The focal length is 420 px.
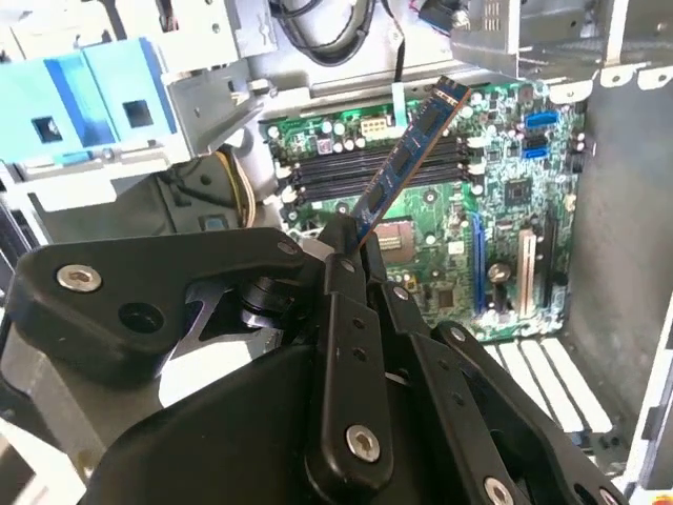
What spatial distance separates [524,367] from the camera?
15.25 inches

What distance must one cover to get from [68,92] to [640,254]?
341mm

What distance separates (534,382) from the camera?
36.9 cm

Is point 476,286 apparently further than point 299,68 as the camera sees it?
Yes

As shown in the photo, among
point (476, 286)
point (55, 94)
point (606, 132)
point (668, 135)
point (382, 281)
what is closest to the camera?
point (382, 281)

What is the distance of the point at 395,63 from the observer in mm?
316

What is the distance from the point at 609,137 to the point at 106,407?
33.8 centimetres

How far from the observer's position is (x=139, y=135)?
18.0cm

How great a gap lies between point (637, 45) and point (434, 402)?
0.229 m

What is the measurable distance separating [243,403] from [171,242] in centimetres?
4.0

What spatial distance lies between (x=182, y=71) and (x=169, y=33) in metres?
0.015

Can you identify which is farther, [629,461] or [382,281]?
[629,461]

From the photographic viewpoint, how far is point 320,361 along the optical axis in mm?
78

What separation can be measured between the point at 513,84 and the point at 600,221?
0.410ft

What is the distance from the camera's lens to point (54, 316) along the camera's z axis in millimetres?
62

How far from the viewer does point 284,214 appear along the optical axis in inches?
14.58

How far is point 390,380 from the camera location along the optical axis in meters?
0.089

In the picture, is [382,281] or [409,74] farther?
[409,74]

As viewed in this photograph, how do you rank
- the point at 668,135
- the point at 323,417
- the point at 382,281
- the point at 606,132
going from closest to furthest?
1. the point at 323,417
2. the point at 382,281
3. the point at 668,135
4. the point at 606,132

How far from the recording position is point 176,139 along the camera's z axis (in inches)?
7.48

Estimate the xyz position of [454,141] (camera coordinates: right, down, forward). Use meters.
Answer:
(0.092, -0.086, 0.322)

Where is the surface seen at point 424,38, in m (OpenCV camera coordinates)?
(0.066, -0.159, 0.308)

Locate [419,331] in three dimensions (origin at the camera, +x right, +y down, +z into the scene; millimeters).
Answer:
(22, 21, 110)
